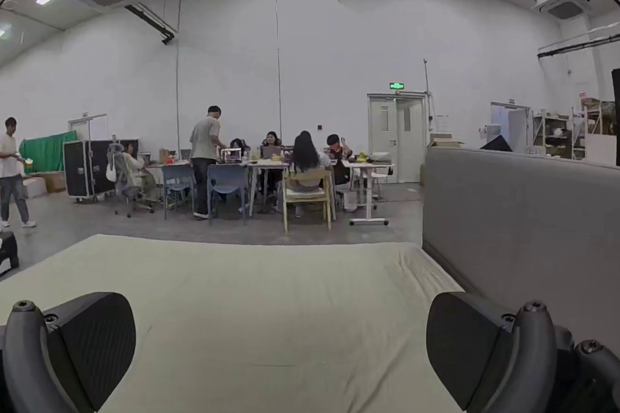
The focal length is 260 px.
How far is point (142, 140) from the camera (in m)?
6.333
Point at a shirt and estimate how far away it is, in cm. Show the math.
Position in the image: (201, 136)
Endpoints: (202, 158), (206, 117)
Size in pixels = sqrt((206 - 202)^2 + (158 - 117)^2) = 41 px
Physical size ≈ 61.4 cm
Distance from the camera = focal length * physical size / size in pixels = 260 * 61.4 / 41 = 389.4 cm
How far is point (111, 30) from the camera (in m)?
6.030
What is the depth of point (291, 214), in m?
3.829
